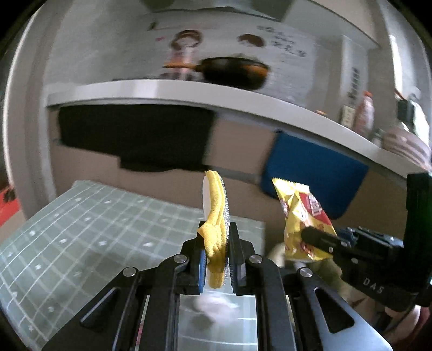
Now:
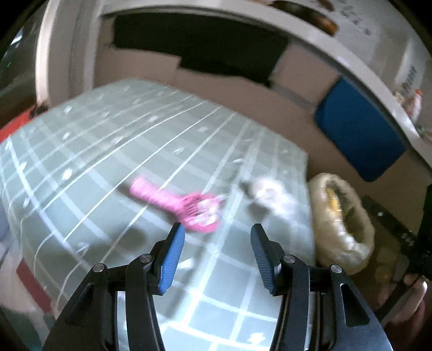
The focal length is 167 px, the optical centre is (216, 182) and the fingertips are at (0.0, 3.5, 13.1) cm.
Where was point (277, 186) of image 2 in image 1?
[220, 300]
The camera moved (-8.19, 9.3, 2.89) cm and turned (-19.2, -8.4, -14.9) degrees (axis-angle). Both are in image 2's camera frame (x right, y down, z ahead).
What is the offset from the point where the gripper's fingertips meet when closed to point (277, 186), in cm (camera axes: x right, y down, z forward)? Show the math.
In image 1: (220, 300)
Lens distortion: too large to triangulate
Depth ≈ 26.1 cm
Right of the camera ≈ 10.0 cm
Down from the camera ≈ 0.6 cm
From the fingertips = (right, down, depth) - fingertips = (10.0, 0.6, 26.1) - (0.0, 3.5, 13.1) = (10.0, -2.9, 13.0) cm
If I closed now, would that point be between the fingertips? no
